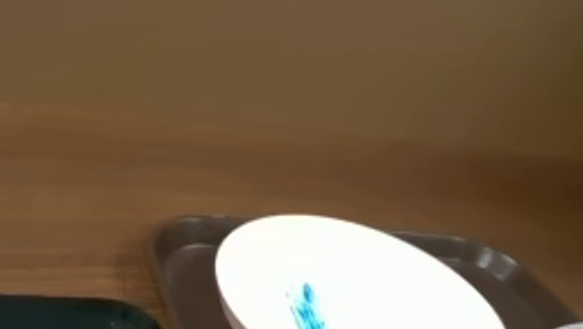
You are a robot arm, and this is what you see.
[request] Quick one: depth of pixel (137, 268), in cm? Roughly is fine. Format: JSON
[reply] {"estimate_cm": 44}
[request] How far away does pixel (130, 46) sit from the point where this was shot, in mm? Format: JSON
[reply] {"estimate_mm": 619}
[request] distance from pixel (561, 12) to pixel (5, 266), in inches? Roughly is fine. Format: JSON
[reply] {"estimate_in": 25}
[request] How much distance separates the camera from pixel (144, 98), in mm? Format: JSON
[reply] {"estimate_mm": 646}
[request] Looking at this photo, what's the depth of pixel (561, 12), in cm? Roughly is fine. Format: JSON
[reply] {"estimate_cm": 79}
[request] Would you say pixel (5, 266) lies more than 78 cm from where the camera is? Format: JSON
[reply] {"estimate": false}
